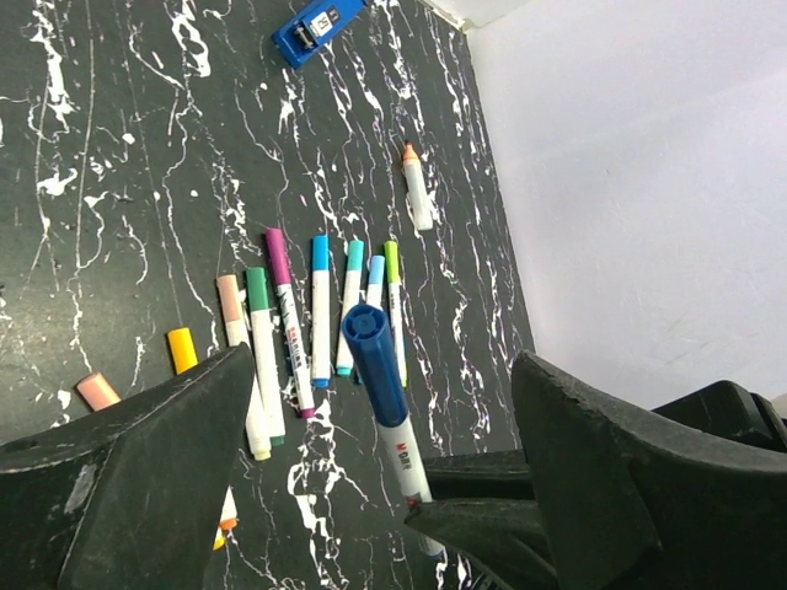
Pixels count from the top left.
**Question:** Say the depth of the blue clip at column 317, row 27. (in meters) Reply in plain English.
**Answer:** Close to 0.396 m.

**Question:** For alignment with the blue cap at column 367, row 330, what lateral step should the arm take? (in meters) Reply in plain English.
**Answer:** Should be 0.003 m left.

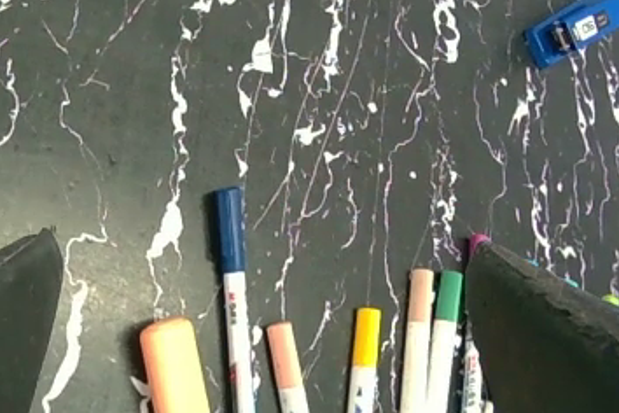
**Question:** Say the depth of the peach cap at column 282, row 349. (in meters) Reply in plain English.
**Answer:** Close to 0.331 m.

**Question:** For alignment with the green cap at column 446, row 296, what lateral step should the arm take? (in meters) Reply in plain English.
**Answer:** Should be 0.106 m right.

